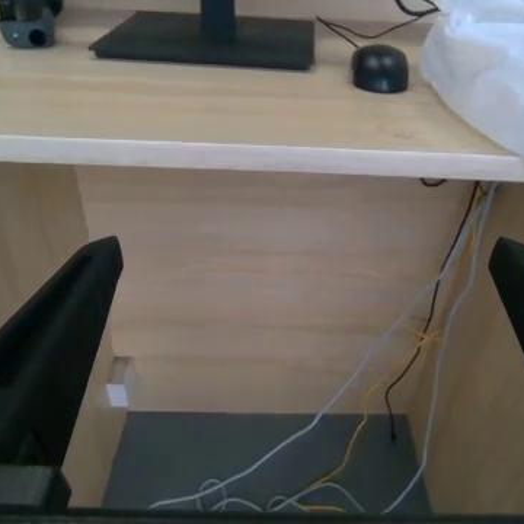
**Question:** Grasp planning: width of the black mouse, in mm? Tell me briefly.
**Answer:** Just about 49 mm.

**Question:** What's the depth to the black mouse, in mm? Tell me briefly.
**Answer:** Maybe 411 mm.

